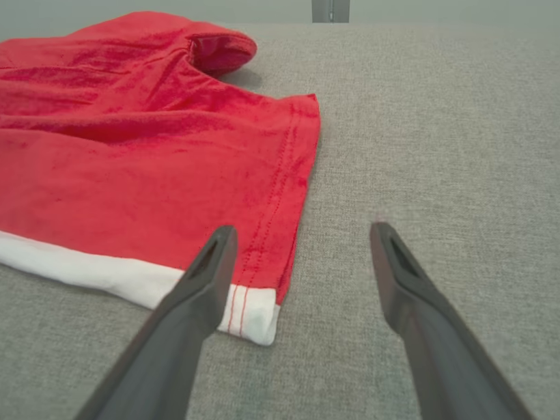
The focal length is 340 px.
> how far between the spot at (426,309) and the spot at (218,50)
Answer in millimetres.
226 mm
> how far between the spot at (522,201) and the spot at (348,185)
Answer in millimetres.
88 mm
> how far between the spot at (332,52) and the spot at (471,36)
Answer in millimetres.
144 mm
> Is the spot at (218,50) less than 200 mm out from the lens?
no
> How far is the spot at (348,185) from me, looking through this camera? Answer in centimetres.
18.3 cm
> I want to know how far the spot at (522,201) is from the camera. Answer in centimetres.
16.7 cm
